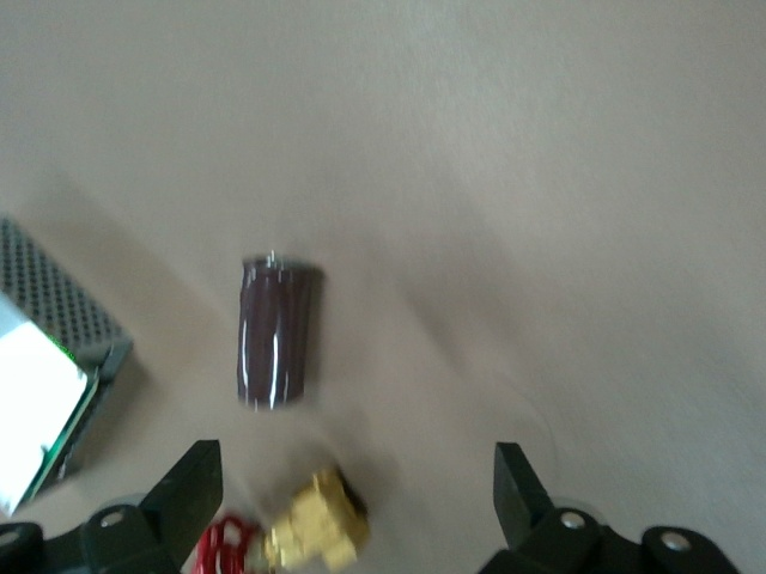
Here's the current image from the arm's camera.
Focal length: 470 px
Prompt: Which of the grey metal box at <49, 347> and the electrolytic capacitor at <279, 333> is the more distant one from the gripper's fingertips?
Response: the grey metal box

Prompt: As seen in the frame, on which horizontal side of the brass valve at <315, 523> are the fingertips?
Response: right

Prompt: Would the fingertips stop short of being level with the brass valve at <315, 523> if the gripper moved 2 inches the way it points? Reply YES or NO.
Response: NO

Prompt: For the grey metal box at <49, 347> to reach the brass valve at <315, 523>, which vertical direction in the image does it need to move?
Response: down

